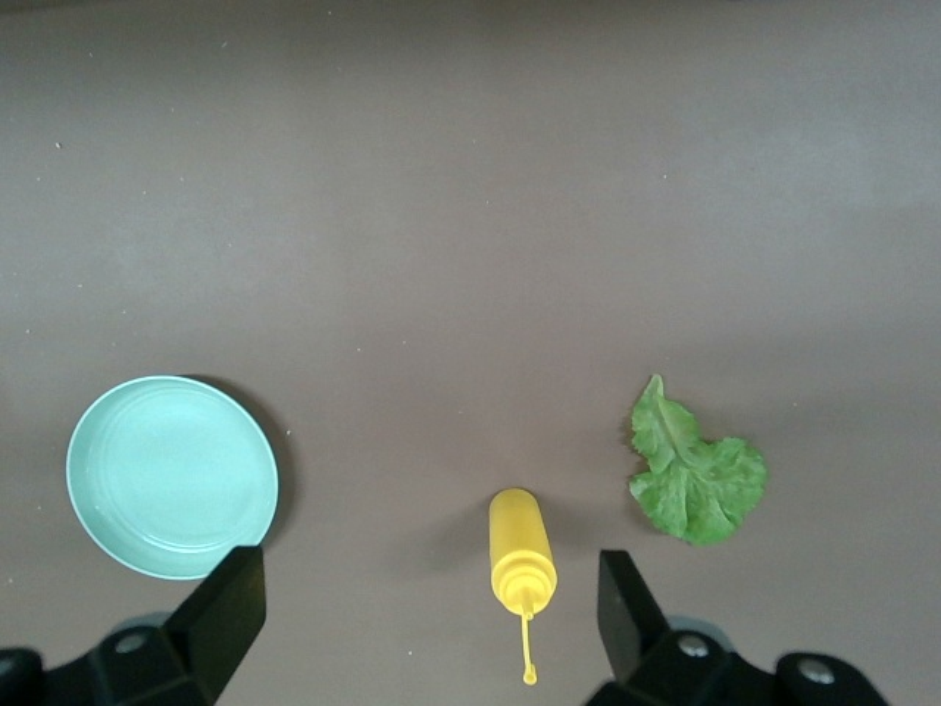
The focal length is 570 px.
Viewing this photo upside down, on which side of the yellow squeeze bottle at 521,553 does the ruffled green lettuce leaf appear: right or left?
Left

If this image were projected onto a thin screen and watched from in front of the screen, would the ruffled green lettuce leaf appear to the left or right of the yellow squeeze bottle at 521,553?
Right

